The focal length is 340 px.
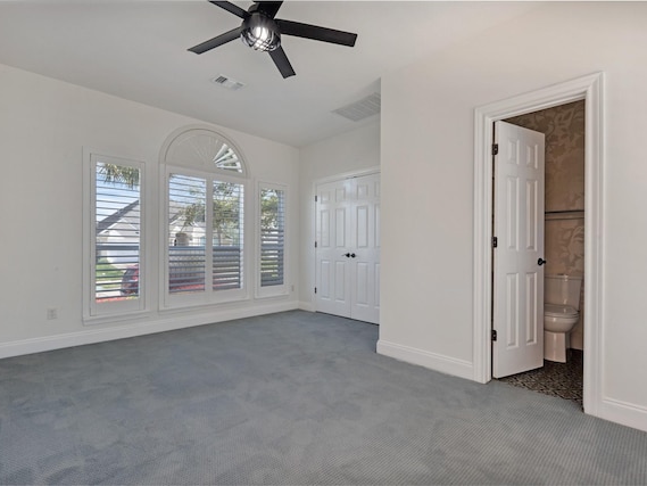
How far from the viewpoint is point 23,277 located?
3.41m

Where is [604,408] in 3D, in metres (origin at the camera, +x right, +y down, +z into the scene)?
(1.67, 0.98, 1.98)

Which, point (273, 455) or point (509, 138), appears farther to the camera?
point (509, 138)

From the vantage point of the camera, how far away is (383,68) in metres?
3.14

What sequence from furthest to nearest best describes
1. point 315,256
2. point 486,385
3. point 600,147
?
point 315,256 > point 486,385 > point 600,147

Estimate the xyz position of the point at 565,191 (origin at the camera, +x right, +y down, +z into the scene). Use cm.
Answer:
(241, -51, 332)

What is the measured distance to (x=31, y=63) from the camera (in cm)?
325

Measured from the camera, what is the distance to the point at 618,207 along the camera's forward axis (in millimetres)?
1943

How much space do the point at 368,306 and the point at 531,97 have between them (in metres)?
3.12

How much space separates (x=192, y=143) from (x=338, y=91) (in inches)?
82.8

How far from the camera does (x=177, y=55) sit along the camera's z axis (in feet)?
9.90

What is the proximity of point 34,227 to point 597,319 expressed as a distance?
4748mm

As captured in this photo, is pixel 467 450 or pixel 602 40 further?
pixel 602 40

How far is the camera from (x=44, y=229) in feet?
11.6

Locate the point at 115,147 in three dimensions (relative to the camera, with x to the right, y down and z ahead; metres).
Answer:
(-2.33, -1.07, 3.94)

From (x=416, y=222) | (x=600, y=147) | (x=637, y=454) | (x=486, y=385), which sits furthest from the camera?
(x=416, y=222)

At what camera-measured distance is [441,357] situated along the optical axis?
9.19ft

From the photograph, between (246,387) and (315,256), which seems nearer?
(246,387)

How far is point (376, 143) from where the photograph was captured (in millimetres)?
4586

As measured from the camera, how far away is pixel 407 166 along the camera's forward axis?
308 centimetres

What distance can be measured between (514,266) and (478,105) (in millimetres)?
1297

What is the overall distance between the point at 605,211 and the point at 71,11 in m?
3.80

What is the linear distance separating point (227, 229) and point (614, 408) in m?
4.36
